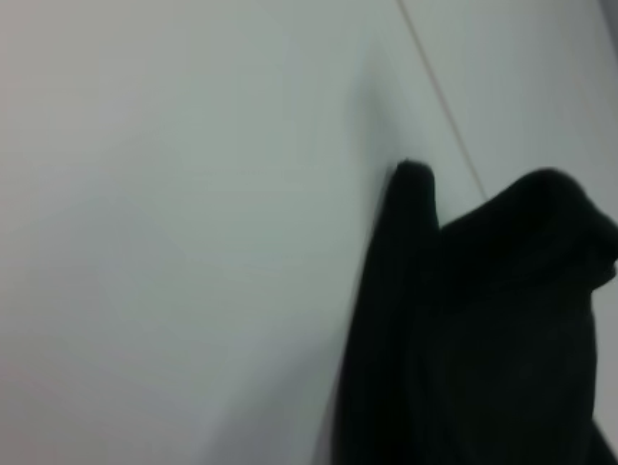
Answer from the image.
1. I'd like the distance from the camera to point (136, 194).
Approx. 6.7 in
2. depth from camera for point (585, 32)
Approx. 30.0 in
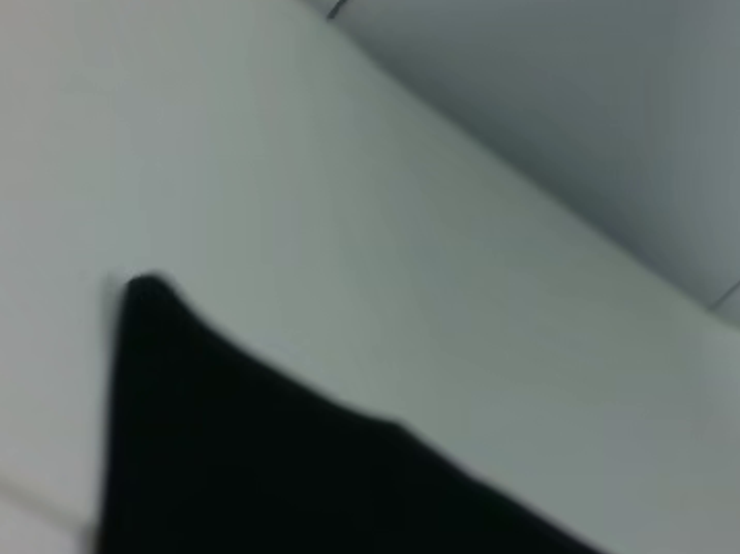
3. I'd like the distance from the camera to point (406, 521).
Approx. 15.4 in
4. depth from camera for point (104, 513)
Approx. 11.9 in
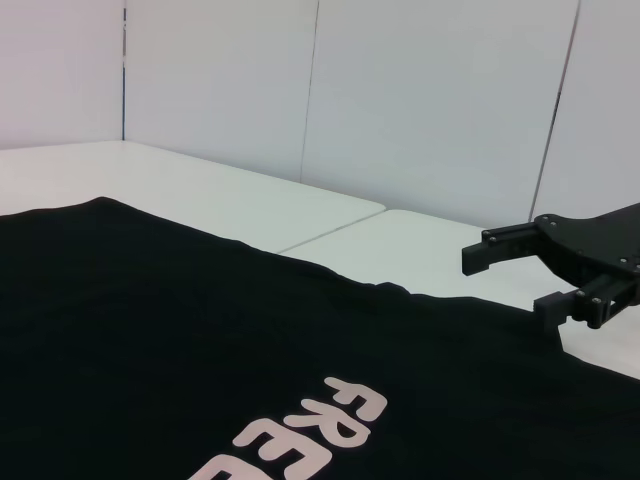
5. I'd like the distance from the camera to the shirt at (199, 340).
Approx. 18.1 in
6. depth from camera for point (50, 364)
Approx. 16.1 in
